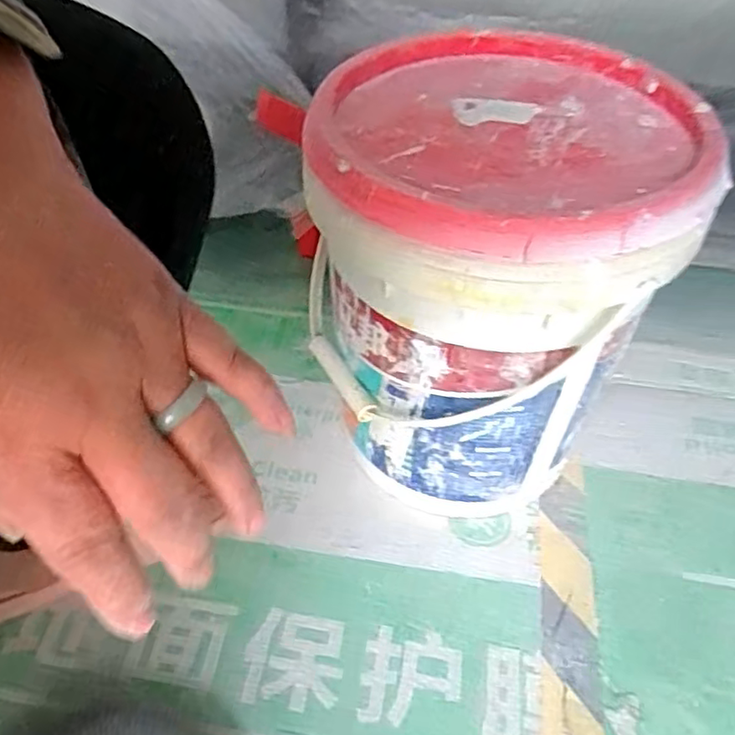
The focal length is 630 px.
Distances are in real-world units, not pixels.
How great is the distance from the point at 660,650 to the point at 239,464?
0.494 metres

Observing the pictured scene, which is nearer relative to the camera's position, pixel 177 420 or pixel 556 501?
pixel 177 420

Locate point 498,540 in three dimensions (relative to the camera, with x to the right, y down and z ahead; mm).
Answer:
(129, 170, 616)

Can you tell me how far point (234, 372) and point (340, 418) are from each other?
0.505 m

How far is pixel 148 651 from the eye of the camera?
53.5 cm

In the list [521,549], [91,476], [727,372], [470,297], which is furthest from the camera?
[727,372]

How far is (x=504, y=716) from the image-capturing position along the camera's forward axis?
0.506m

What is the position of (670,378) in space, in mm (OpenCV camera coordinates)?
(363, 14, 753)

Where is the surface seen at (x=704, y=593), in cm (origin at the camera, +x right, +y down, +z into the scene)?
(31.3, 21.0, 58.0)

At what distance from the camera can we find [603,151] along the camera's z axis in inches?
17.57

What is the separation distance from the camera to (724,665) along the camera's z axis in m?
0.532

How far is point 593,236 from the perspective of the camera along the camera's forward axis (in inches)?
14.13

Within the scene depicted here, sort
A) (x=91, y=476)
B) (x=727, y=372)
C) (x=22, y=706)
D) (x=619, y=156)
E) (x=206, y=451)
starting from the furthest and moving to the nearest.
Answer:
1. (x=727, y=372)
2. (x=22, y=706)
3. (x=619, y=156)
4. (x=206, y=451)
5. (x=91, y=476)

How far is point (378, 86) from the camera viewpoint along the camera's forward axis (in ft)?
1.719

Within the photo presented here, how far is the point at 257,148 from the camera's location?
801 millimetres

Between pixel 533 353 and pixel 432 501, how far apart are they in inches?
10.00

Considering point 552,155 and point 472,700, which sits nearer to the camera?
point 552,155

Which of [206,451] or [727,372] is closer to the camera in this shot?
[206,451]

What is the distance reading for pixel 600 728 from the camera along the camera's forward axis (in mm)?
497

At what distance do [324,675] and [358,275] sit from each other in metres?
0.335

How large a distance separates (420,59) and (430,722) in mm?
549

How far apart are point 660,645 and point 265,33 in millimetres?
710

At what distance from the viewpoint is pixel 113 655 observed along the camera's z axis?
1.754 ft
